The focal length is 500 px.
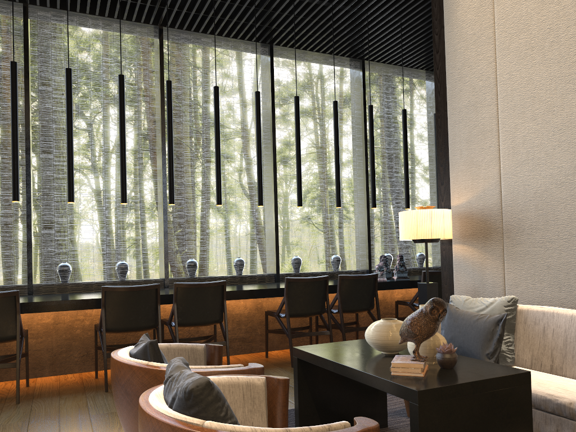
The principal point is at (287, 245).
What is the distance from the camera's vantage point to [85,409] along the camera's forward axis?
3.45 metres

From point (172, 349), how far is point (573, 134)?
256 cm

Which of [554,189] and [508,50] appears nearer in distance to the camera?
[554,189]

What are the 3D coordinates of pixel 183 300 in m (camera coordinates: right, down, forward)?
(-0.89, 0.47, 4.26)

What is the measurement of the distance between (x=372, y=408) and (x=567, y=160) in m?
1.84

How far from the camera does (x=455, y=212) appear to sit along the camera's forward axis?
3746 millimetres

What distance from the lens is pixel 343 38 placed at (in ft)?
22.0

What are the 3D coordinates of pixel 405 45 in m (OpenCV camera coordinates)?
(1.65, -2.80, 6.99)

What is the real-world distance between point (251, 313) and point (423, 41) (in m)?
4.55

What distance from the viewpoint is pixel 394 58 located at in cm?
742

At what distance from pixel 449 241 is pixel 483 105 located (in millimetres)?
1007

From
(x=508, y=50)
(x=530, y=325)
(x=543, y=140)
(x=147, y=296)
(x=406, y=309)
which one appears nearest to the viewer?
(x=530, y=325)

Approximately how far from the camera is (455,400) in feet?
6.07

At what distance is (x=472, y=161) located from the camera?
3.58m

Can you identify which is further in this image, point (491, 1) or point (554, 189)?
point (491, 1)

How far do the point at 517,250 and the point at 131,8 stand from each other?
5.28m

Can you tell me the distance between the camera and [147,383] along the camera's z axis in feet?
6.55

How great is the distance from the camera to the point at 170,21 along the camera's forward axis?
19.9ft

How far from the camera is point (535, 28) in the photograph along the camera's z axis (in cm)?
310

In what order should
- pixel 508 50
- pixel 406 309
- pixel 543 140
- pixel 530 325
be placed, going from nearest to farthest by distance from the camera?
pixel 530 325 < pixel 543 140 < pixel 508 50 < pixel 406 309

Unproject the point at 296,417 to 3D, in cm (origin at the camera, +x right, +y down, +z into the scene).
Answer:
(5, 93, 269)

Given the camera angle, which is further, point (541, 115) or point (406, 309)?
point (406, 309)

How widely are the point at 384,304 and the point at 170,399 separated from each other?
486 cm
